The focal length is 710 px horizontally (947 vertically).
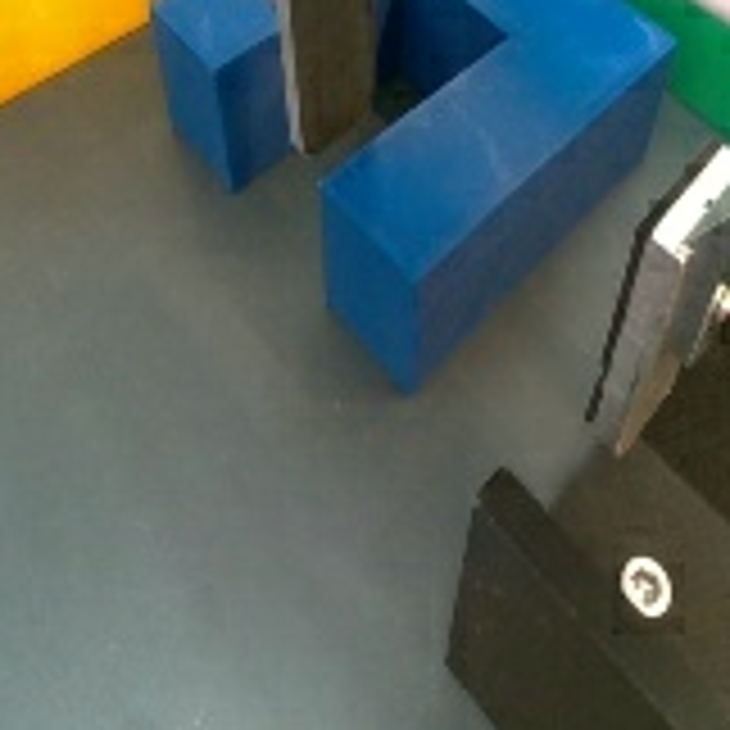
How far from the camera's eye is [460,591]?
0.117 m

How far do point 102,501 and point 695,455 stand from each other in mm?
127

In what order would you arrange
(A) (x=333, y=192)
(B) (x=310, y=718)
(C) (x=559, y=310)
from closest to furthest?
1. (B) (x=310, y=718)
2. (A) (x=333, y=192)
3. (C) (x=559, y=310)

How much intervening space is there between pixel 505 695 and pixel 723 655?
0.149ft

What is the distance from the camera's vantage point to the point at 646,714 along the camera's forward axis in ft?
0.290

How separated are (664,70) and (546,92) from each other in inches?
1.56

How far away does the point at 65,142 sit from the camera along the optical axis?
20.8cm

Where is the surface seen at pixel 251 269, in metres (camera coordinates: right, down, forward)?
(-0.029, -0.018, 0.186)

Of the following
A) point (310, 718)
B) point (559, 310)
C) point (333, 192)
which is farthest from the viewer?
point (559, 310)

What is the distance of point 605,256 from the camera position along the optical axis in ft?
0.620

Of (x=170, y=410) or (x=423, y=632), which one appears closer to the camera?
(x=423, y=632)

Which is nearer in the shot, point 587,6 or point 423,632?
point 423,632

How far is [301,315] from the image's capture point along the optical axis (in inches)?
7.04

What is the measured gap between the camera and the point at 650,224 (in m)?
0.109

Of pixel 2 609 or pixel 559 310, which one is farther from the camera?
pixel 559 310

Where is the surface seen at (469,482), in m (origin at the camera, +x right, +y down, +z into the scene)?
(0.023, 0.020, 0.157)

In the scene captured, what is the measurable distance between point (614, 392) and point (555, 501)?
27 mm

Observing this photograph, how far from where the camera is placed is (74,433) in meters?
0.163

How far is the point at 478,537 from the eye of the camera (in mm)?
104

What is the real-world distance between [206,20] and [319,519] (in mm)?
101

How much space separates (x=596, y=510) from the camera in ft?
0.478

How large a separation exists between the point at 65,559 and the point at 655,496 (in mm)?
123

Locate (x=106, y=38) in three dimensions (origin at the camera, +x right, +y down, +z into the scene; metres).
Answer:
(-0.080, -0.076, 0.229)
